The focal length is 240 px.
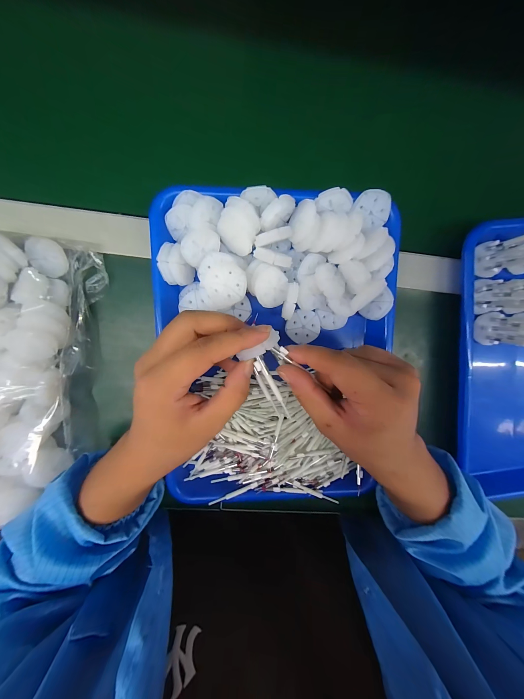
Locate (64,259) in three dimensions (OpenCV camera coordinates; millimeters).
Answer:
(-200, -92, 242)

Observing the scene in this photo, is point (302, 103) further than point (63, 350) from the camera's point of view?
Yes

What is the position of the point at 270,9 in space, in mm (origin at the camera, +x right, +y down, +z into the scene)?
(17, -722, 507)

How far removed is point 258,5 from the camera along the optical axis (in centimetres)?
50.2

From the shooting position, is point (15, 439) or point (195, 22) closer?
point (15, 439)

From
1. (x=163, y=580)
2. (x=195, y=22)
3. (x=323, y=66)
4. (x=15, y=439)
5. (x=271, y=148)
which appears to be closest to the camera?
(x=163, y=580)

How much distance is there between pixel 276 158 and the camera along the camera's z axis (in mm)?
716

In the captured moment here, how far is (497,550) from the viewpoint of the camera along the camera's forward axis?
0.22 m

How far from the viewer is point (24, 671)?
16.8 centimetres

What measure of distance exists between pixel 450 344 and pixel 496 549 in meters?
0.20

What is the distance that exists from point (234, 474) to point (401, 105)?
84.5 cm

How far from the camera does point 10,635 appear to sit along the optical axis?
0.603ft

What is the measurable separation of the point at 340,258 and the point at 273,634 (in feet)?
1.23

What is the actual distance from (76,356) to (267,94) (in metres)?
0.78

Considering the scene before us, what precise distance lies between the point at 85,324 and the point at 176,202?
0.16 metres

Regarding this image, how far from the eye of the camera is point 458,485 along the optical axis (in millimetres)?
228

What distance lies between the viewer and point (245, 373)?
0.604ft

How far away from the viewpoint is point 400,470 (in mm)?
197

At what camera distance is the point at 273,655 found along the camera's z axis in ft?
0.73

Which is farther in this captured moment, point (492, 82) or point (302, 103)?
point (302, 103)

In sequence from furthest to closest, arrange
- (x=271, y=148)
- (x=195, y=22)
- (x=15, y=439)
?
(x=271, y=148)
(x=195, y=22)
(x=15, y=439)

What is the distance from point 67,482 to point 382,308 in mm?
344

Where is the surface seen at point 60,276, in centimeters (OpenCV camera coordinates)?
(-21.2, -7.7, 25.0)
